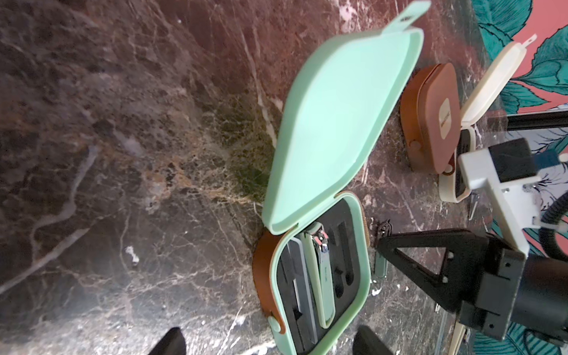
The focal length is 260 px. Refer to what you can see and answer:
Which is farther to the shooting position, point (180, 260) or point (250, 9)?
point (250, 9)

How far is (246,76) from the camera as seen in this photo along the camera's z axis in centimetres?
16.7

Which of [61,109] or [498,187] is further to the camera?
[498,187]

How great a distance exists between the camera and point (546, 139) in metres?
0.739

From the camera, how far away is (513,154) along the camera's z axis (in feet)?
0.753

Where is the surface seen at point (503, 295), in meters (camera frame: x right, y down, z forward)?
(0.161, 0.082, 0.201)

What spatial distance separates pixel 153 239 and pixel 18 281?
2.05 inches

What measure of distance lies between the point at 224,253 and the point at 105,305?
0.065 metres

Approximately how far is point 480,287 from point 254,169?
0.633ft

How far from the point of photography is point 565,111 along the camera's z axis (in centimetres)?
71.6

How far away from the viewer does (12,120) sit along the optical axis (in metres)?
0.094

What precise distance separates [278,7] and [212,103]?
84 millimetres

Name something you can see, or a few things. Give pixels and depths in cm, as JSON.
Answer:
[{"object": "brown case", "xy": [429, 118], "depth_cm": 30.3}, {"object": "mint green case", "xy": [320, 284], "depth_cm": 19.7}, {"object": "cream case", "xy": [482, 85], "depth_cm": 36.5}]

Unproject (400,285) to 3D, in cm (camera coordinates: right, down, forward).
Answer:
(14.9, 13.1, 34.2)

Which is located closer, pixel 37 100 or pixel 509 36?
pixel 37 100

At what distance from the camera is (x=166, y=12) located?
132 mm

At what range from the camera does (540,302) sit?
0.207 m

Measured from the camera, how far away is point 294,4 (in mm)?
193
